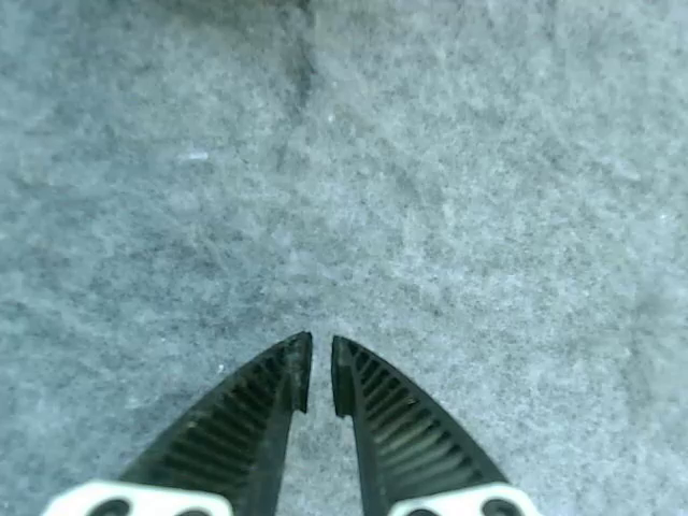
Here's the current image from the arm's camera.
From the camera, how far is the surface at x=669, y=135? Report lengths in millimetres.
152 mm

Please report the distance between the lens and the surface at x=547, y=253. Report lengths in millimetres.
142 mm

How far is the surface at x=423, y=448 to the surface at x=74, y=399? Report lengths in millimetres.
86 mm

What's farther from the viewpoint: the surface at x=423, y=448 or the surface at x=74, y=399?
the surface at x=74, y=399

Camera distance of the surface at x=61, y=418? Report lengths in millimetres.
117 mm

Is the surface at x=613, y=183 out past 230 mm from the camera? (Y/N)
N

